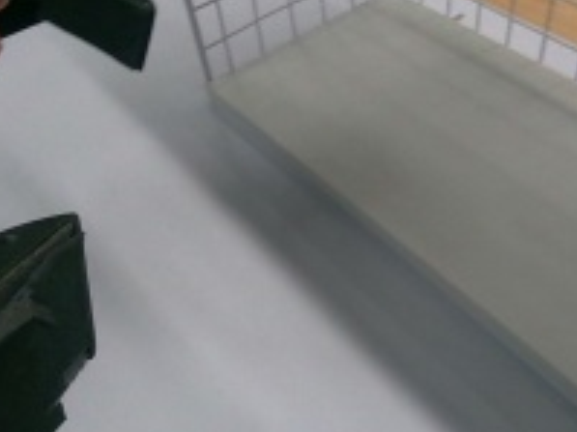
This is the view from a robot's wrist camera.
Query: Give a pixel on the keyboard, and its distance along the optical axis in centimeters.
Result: Not in frame
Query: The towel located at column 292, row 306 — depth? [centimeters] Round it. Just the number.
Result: Towel not visible
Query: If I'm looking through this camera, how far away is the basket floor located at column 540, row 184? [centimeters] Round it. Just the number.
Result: 30
